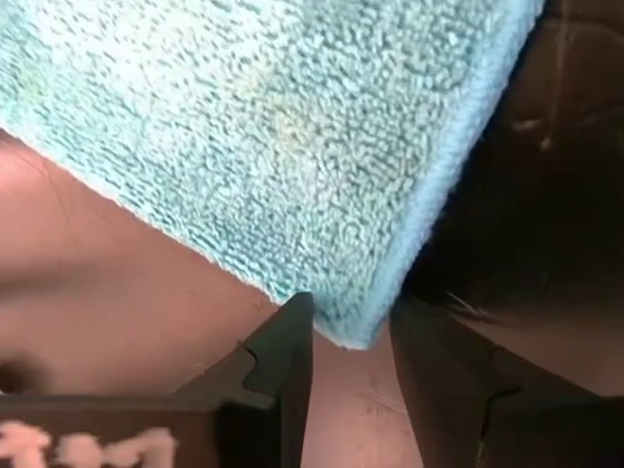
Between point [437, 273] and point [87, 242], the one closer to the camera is point [437, 273].
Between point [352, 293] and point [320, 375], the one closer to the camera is point [352, 293].
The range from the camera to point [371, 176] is 94 mm.
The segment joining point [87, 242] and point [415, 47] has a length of 156 mm.
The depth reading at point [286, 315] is 87 mm.
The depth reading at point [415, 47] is 81 mm.
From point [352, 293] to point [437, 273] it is 21 mm.
